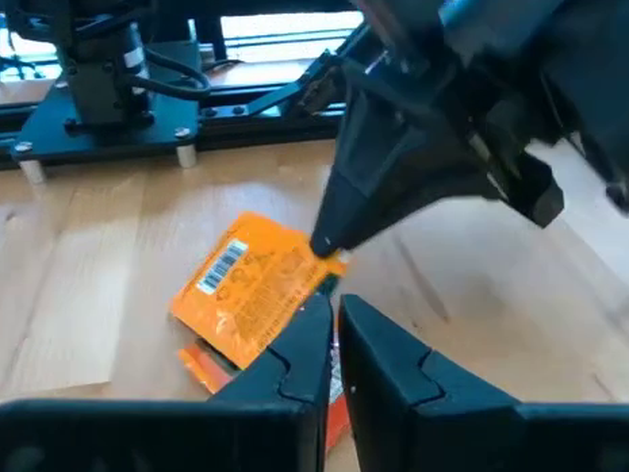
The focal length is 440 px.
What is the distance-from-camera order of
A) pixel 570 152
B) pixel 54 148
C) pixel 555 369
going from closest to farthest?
pixel 555 369, pixel 54 148, pixel 570 152

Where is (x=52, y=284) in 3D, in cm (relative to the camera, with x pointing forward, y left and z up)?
(22.6, 14.0, -2.6)

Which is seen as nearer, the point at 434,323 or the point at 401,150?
the point at 401,150

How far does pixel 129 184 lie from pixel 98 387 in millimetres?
155

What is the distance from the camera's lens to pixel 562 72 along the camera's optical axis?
135 mm

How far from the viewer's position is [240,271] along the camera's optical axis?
0.205 meters

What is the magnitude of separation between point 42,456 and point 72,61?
30.1 centimetres

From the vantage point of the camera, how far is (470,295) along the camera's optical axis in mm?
225

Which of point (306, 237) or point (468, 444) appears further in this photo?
point (306, 237)

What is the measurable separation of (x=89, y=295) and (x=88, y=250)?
37 millimetres

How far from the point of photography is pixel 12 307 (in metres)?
0.214

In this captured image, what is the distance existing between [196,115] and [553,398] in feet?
0.907

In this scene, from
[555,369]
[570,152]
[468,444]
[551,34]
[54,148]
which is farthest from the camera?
[570,152]

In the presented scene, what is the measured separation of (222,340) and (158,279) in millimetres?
63

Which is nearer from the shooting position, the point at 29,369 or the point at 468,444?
the point at 468,444

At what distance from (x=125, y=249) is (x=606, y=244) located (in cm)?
27.6

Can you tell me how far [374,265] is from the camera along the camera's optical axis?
24.0 cm

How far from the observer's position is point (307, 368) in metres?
0.068

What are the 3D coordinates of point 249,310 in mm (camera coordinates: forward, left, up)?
(193, 29, -33)

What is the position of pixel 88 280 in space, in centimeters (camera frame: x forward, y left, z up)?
(22.9, 12.2, -2.4)

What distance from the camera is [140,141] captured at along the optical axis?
291 millimetres

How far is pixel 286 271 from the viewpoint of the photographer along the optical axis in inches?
7.77

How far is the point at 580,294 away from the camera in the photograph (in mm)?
226
